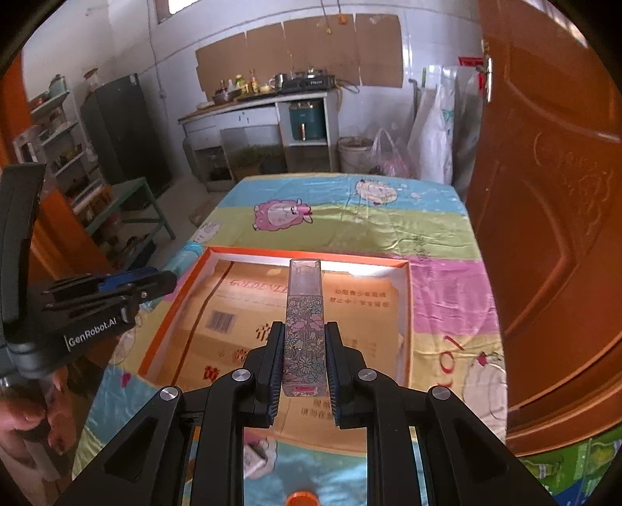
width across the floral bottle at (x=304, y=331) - 1.9 cm
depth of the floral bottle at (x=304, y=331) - 11.3 cm
